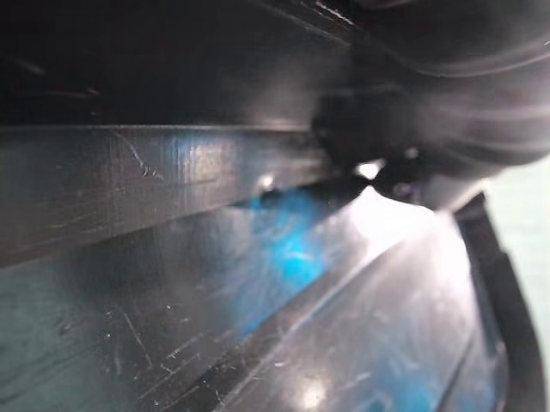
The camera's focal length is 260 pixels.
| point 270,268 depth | 4 inches |
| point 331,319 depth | 4 inches |
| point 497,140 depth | 3 inches |
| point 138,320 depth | 3 inches |
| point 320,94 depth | 3 inches |
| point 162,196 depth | 3 inches |
